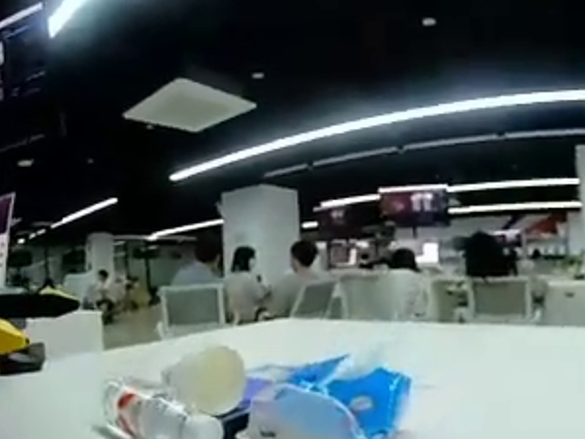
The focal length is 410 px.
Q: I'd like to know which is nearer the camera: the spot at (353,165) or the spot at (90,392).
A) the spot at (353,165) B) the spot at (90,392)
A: B)
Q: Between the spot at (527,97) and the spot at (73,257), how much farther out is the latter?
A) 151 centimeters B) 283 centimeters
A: A)
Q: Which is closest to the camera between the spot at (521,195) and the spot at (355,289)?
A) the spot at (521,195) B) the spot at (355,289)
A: B)
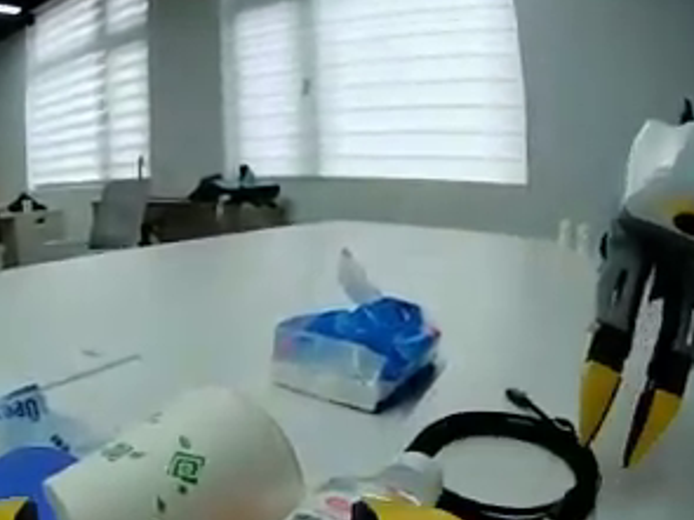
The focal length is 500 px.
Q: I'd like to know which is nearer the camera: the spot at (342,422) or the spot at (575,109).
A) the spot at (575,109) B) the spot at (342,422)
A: B)
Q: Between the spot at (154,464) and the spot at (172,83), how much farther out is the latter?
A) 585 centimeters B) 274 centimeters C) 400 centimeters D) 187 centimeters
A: B)
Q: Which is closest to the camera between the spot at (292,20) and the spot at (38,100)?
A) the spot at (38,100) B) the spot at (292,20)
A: B)
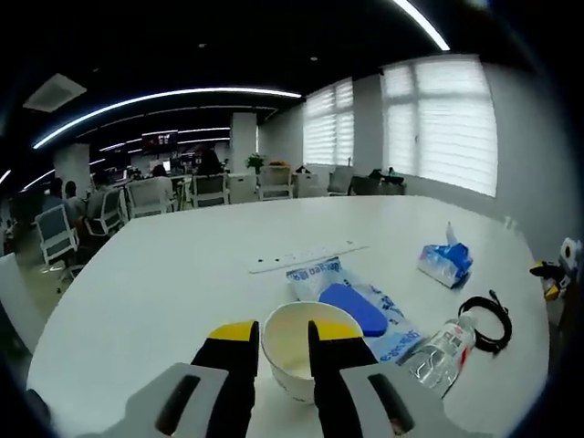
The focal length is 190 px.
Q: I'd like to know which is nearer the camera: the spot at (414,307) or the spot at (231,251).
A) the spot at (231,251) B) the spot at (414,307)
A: B)
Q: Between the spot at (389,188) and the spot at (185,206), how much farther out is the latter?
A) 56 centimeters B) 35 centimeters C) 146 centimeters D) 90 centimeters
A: B)
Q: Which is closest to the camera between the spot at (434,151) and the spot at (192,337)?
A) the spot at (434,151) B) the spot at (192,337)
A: B)
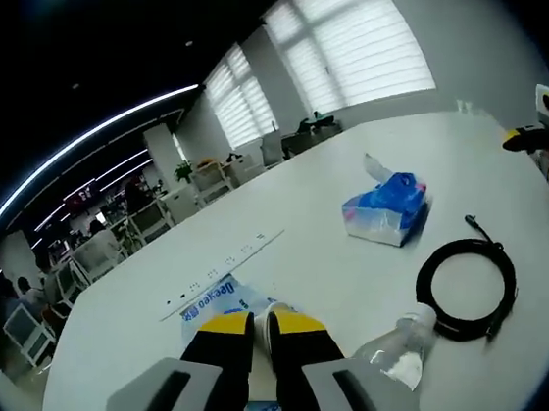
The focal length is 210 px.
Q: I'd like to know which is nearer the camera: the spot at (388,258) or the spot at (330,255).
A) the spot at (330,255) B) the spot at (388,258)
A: B)
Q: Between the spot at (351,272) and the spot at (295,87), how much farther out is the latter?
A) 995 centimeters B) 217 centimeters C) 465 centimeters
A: B)
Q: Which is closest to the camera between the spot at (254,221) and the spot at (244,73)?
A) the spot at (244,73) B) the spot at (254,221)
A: B)
